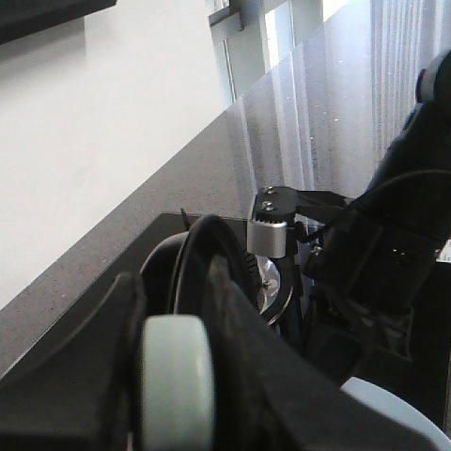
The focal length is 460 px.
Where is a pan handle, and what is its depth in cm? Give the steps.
Location: (177, 413)
Opposite edges: (140, 382), (214, 382)
Span in the image = 214 - 140 = 74 px
Actual span ≈ 1.4 cm
Depth = focal length × actual span / span in the image = 460 × 1.4 / 74 = 8.7 cm
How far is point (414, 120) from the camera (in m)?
0.274
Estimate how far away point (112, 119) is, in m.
0.758
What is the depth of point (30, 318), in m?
0.590
